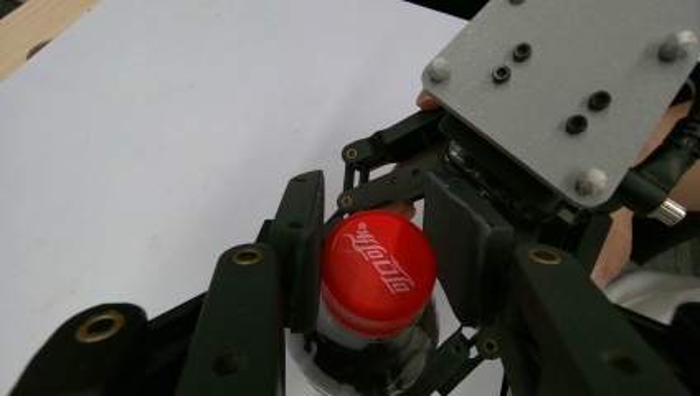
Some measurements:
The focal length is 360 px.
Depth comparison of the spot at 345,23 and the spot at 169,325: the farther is the spot at 345,23.
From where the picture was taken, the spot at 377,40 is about forty centimetres away.
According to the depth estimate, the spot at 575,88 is eleven centimetres from the camera.
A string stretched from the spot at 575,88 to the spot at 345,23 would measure thirty-five centimetres.
